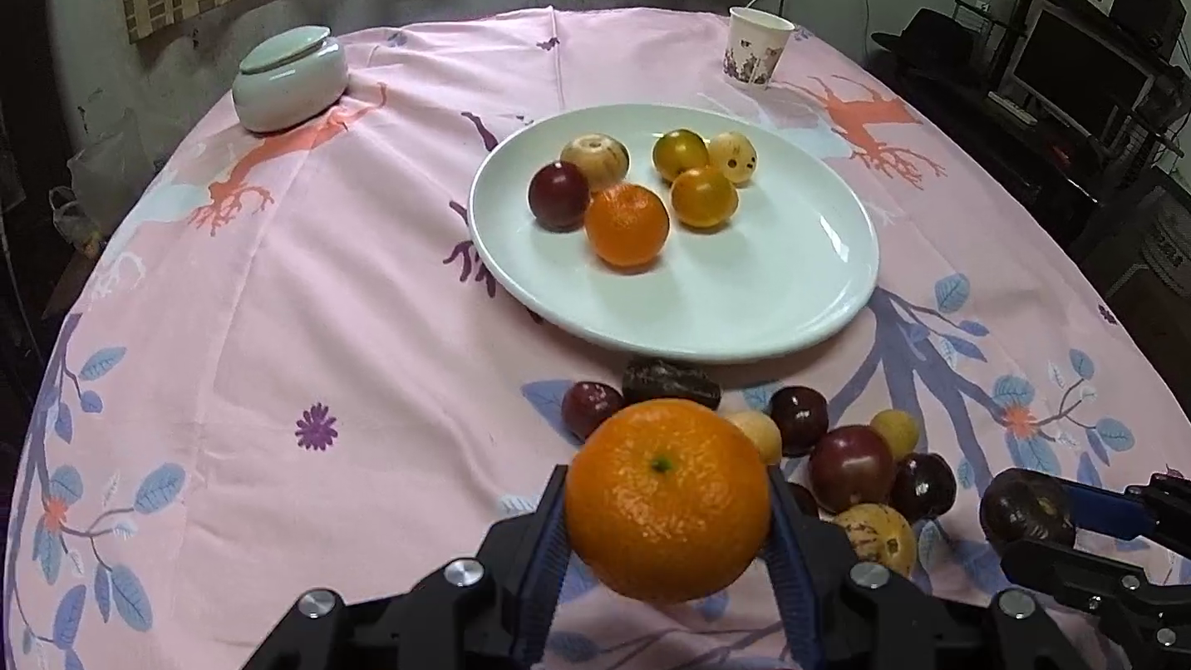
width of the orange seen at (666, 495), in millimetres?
42 mm

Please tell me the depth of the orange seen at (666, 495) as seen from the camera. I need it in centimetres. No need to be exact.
9 cm

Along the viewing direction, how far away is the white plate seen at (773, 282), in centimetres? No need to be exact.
31 cm

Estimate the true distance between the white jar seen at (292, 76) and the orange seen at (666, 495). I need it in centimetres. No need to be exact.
54 cm

